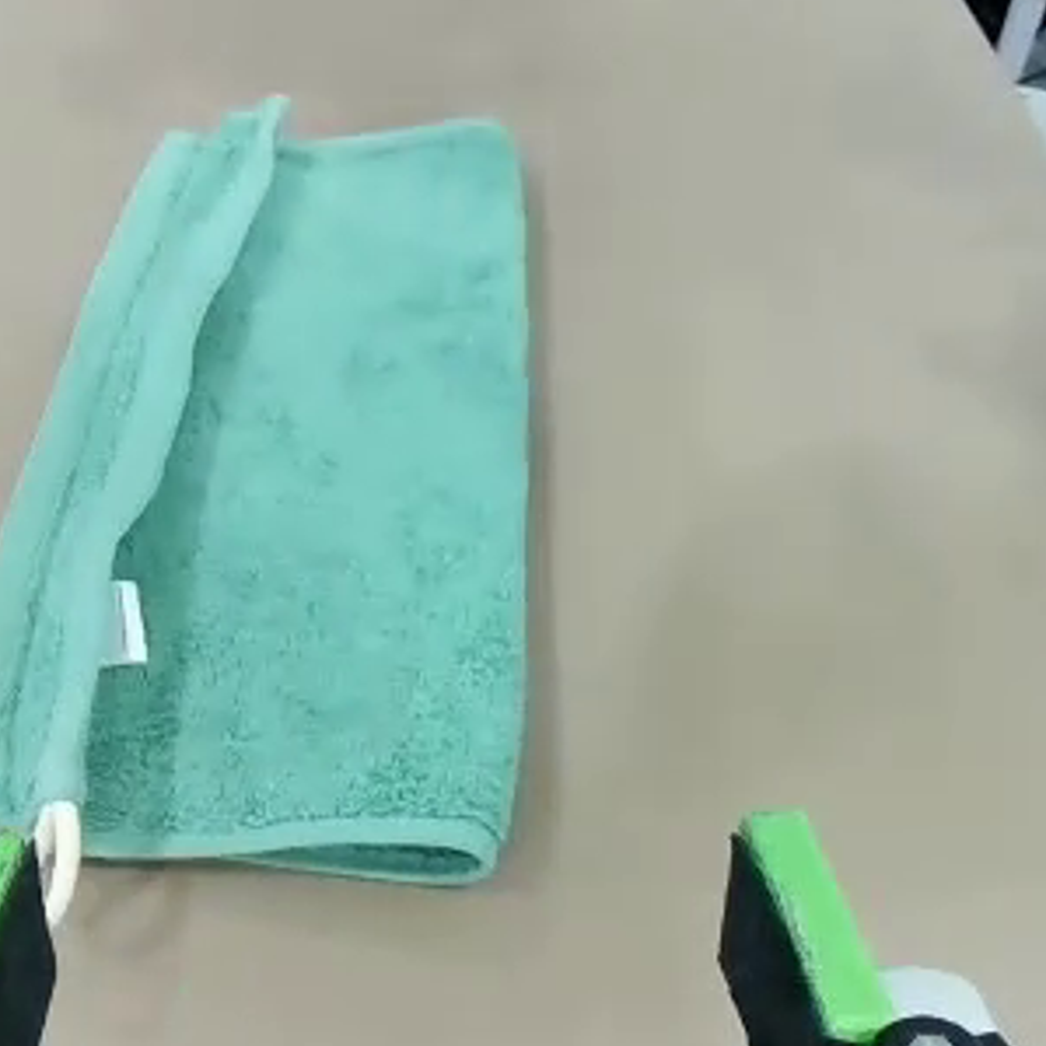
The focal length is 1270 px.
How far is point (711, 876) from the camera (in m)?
0.334
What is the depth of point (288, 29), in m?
0.630
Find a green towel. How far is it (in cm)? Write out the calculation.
Position in the image: (285, 435)
Edges: (27, 464), (522, 509)
Size in pixels = √((522 - 27)² + (509 - 464)²) = 497 px
True size ≈ 16.8 cm
Distance from the camera = focal length · true size / size in pixels = 1270 · 16.8 / 497 = 42.9 cm
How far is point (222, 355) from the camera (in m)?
0.460
